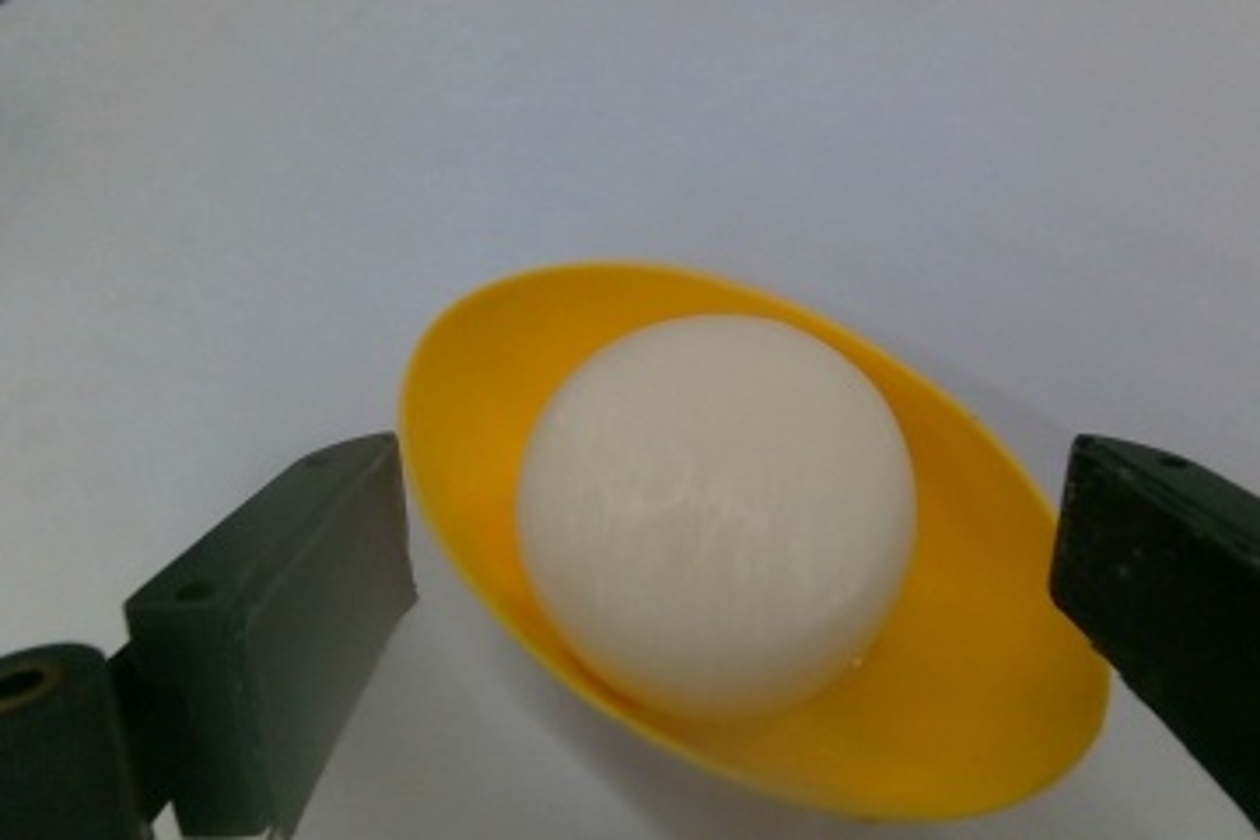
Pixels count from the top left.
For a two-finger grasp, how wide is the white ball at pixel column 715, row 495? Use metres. 0.063 metres
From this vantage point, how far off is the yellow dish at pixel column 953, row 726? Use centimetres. 12.0 centimetres
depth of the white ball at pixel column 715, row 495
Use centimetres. 11.6 centimetres
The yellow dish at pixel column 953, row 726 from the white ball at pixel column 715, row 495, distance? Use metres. 0.053 metres
